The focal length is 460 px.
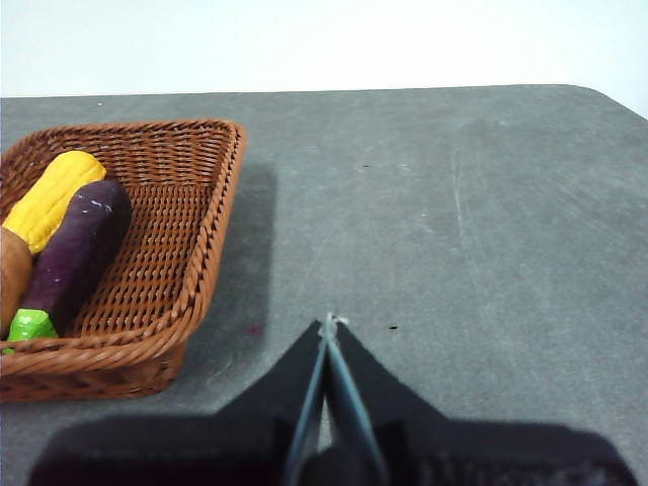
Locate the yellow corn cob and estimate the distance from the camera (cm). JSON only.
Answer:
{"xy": [51, 197], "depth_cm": 33.8}

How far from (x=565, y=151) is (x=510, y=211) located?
0.16 metres

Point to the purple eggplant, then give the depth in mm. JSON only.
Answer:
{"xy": [76, 254], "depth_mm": 288}

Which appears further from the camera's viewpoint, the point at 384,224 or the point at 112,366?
the point at 384,224

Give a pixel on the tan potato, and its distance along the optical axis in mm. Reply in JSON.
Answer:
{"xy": [11, 274], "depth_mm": 256}

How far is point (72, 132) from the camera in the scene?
412mm

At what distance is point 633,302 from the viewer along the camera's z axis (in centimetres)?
31.2

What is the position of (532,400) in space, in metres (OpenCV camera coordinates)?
(0.109, 0.086, 0.249)

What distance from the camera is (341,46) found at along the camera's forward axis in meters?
0.68

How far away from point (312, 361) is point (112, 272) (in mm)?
272

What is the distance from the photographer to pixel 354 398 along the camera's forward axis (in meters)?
0.09

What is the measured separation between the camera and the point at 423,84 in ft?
2.36

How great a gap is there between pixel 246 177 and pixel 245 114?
193 millimetres

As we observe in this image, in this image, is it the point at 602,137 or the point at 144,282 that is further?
the point at 602,137

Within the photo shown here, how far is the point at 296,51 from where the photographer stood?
0.68 m

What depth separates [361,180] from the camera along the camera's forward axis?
46.5 centimetres

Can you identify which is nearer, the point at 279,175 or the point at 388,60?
the point at 279,175

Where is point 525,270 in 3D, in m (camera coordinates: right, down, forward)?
(0.145, 0.022, 0.342)

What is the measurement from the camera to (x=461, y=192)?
1.448ft

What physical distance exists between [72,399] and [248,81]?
0.57m
